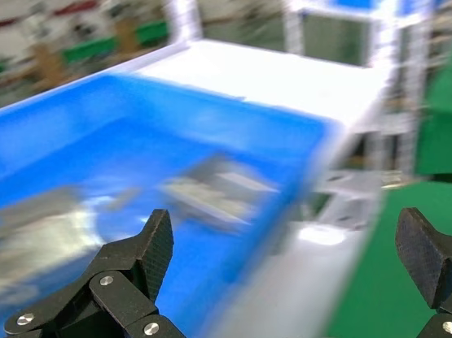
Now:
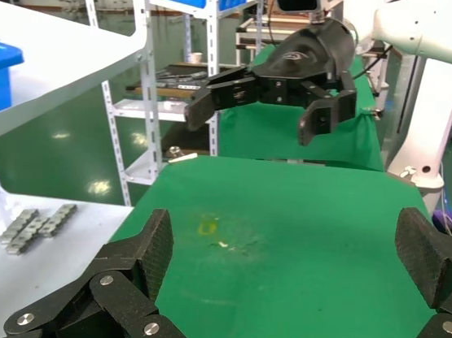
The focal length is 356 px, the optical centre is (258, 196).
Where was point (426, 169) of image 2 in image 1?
out of view
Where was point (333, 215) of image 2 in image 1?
out of view
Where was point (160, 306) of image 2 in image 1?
out of view
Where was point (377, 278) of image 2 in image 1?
out of view
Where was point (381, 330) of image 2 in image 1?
out of view
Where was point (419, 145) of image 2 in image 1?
out of view
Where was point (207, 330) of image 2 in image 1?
out of view
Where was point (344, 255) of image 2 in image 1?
out of view
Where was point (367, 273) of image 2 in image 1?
out of view
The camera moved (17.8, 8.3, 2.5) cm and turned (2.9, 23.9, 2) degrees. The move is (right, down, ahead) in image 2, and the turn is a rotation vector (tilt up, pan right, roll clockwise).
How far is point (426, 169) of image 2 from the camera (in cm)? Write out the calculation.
Match in image 1: out of view, so can't triangulate
Depth by eye ≈ 182.9 cm
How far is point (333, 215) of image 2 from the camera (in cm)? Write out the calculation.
Match in image 1: out of view, so can't triangulate
Depth by eye ≈ 70.3 cm
